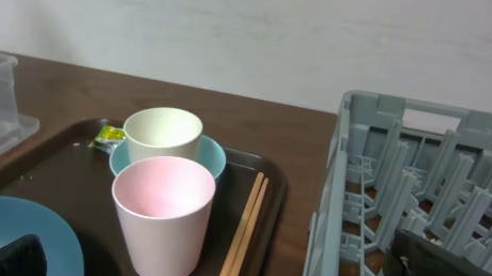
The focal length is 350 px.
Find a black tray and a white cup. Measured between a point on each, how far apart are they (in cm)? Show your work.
Black tray: pixel (59, 175), depth ≈ 40.1 cm
White cup: pixel (164, 128), depth ≈ 35.7 cm
Difference in the image plane ≈ 13.8 cm
Depth difference = 40.1 - 35.7 = 4.4 cm
Distance = √(difference in the image plane² + depth difference²) = √(13.8² + 4.4²) = 14.5 cm
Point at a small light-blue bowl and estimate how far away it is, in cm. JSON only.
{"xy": [211, 152], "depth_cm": 38.0}
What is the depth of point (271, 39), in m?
0.58
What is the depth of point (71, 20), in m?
0.70
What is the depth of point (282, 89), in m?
0.61
